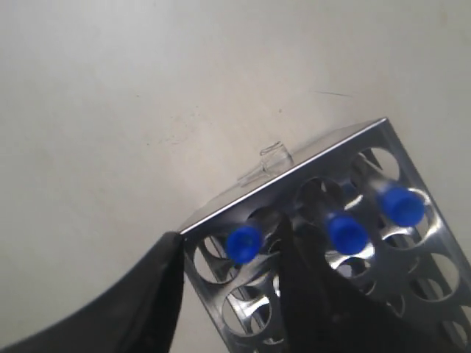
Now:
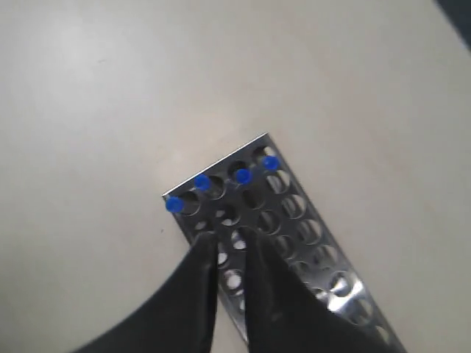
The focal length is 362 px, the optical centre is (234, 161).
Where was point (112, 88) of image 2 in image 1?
[101, 12]
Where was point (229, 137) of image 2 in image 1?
[298, 103]
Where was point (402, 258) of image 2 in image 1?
out of view
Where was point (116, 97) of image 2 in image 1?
[107, 28]
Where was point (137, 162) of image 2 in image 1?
[144, 142]
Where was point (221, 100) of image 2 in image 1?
[288, 33]
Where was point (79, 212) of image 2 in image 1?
[56, 221]
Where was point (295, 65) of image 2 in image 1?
out of view
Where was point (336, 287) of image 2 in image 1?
out of view
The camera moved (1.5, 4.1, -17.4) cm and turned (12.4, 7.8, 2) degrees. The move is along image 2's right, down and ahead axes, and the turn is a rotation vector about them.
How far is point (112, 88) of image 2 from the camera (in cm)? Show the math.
In image 1: (101, 12)
Lens distortion: small
With the camera's turn undone = (101, 12) rotated by (-12.4, -7.8, -2) degrees = (48, 97)
Disparity in x = 48 - 112 = -64 px
Pixels from centre = 48 - 234 = -186 px
Depth = (focal length * move right - pixels from centre * move ahead) / disparity = (362 * 1.5 - (-186) * (-17.4)) / (-64) = (543 - 3236.4) / (-64) = -2693.4 / (-64) = 42.1 cm
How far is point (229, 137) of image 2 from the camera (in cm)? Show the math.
In image 1: (298, 103)
Lens distortion: small
With the camera's turn undone = (298, 103) rotated by (-12.4, -7.8, -2) degrees = (247, 181)
Disparity in y = 181 - 137 = 44 px
Pixels from centre = 181 - 161 = 20 px
Depth = (focal length * move down - pixels from centre * move ahead) / disparity = (362 * 4.1 - 20 * (-17.4)) / 44 = (1484.2 - (-348)) / 44 = 1832.2 / 44 = 41.6 cm
